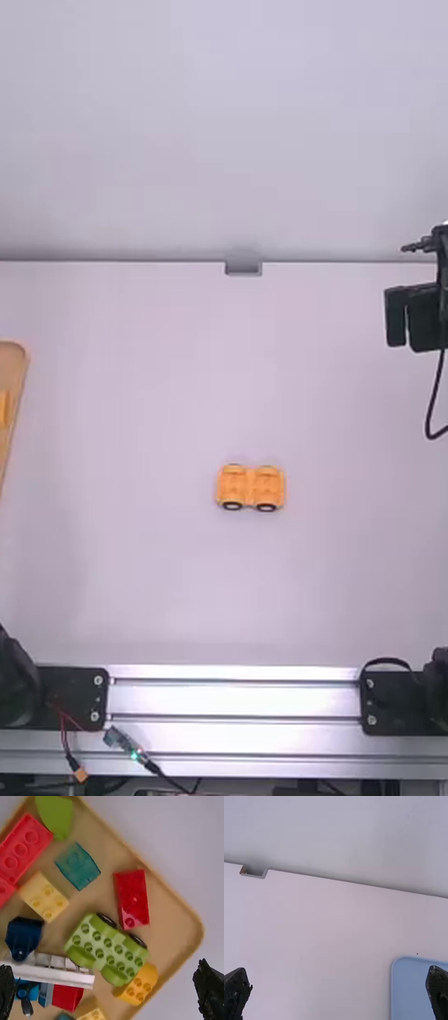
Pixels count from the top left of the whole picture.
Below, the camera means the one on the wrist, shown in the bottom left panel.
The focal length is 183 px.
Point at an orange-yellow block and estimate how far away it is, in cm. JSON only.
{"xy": [138, 985], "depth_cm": 23.3}
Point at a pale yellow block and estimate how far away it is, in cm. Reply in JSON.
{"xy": [44, 897], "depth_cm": 18.8}
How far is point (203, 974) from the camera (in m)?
0.087
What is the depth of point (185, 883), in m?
0.235
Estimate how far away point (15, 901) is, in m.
0.205
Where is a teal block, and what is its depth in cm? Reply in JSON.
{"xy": [77, 866], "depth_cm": 18.8}
